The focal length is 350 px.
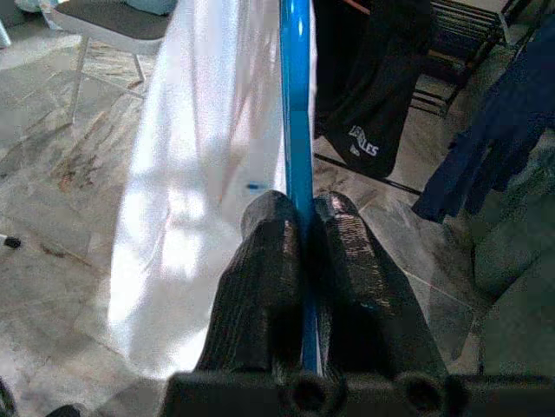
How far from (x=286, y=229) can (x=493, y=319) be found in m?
0.93

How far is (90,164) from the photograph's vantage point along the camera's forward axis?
110.2 centimetres

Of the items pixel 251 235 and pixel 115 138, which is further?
pixel 115 138

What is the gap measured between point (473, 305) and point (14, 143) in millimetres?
1447

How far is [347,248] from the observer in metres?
0.07

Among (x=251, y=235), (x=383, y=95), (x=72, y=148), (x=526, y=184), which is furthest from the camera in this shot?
(x=72, y=148)

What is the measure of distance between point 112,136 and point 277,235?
1.29m

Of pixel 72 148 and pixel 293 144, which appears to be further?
pixel 72 148

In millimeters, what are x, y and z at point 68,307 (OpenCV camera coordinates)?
(-474, 230, 803)

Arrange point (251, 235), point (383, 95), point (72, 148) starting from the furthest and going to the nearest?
1. point (72, 148)
2. point (383, 95)
3. point (251, 235)

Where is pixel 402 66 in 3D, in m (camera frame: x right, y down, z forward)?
(0.208, -0.230, 0.582)

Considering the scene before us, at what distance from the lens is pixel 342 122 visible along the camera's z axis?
0.75 meters

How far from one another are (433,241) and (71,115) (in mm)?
1294

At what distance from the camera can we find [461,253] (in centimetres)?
108.4

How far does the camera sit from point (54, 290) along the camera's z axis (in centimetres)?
82.3

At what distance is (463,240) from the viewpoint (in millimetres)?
1122

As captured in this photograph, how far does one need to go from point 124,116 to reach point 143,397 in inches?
37.73

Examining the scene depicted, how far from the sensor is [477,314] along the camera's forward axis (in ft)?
3.08

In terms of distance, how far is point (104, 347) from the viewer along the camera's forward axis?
29.88 inches

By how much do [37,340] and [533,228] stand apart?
3.653 feet

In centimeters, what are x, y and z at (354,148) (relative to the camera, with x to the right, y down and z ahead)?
(16.6, -12.3, 76.4)

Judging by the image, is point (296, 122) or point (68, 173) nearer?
point (296, 122)

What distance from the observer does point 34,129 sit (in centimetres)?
117.3
